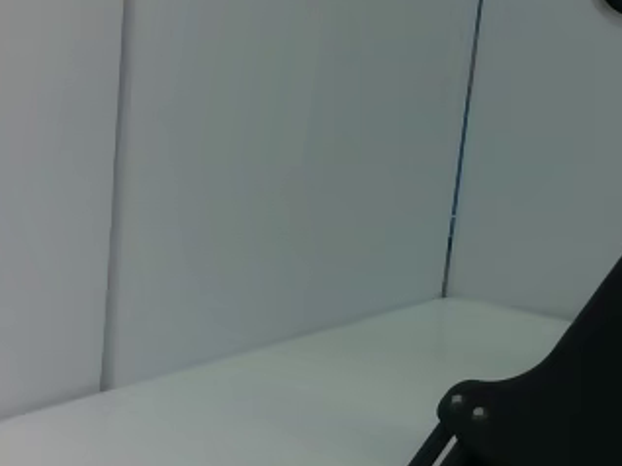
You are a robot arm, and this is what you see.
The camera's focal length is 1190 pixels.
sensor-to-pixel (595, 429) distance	307 mm
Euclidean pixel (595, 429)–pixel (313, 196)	474 mm
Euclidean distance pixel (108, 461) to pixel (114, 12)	221 mm
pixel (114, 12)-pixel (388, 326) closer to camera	pixel (114, 12)
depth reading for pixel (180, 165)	659 mm
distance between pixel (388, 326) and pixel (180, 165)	243 mm
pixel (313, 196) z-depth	770 mm
